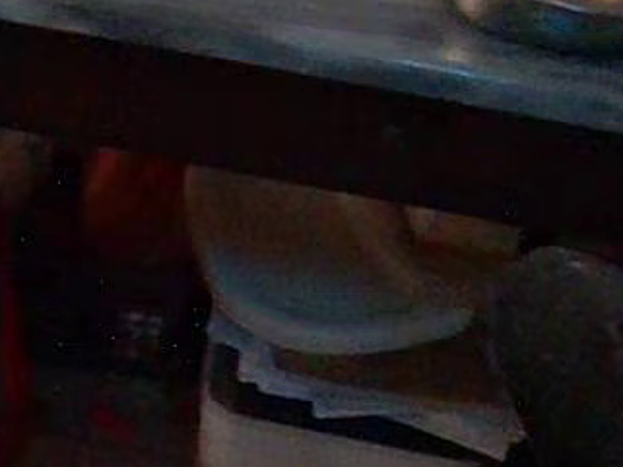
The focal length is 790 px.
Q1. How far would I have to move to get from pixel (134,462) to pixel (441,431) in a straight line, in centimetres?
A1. Close to 39 cm.

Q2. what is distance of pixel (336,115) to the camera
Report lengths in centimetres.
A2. Pixel (336,115) sits about 39 cm away.

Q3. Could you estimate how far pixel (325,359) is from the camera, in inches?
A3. Maybe 33 in.

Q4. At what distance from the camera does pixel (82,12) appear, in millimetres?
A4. It's 359 mm away.

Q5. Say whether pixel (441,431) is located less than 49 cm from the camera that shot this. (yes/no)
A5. No

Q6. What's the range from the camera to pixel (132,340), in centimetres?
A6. I'd say 103 cm.

